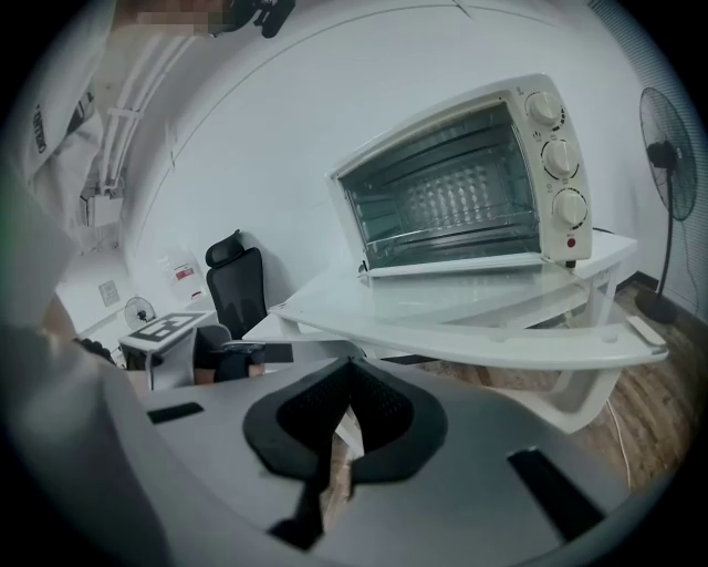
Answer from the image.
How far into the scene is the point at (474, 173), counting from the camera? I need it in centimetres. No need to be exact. ~33 cm
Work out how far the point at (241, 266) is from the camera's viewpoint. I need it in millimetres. ~899 mm
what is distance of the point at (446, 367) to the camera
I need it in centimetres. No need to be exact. ~84 cm
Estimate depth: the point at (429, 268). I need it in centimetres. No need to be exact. ~27 cm
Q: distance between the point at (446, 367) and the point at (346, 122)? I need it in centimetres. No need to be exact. ~140 cm
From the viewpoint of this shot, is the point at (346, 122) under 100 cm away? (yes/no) Yes
